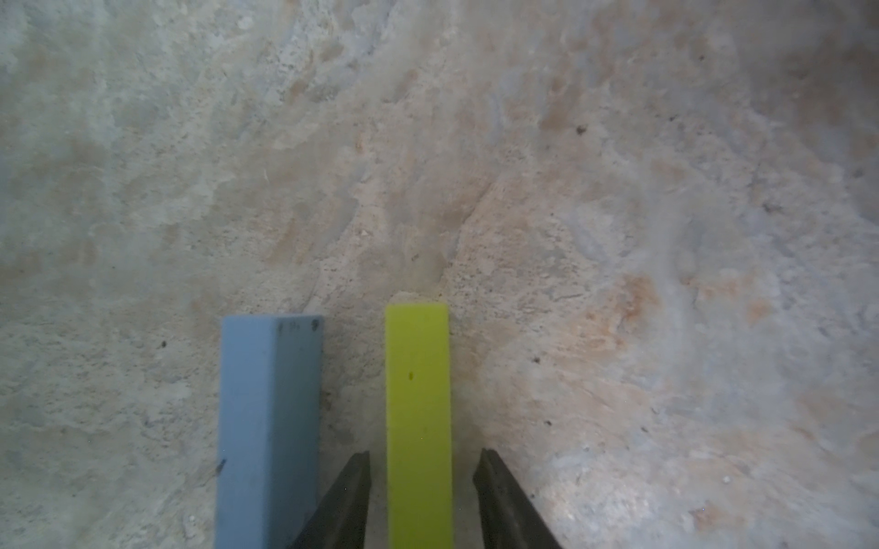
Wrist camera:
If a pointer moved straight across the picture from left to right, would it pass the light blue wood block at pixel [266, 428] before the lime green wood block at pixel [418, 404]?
yes

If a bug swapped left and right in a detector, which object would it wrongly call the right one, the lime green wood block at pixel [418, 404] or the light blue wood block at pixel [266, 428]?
the light blue wood block

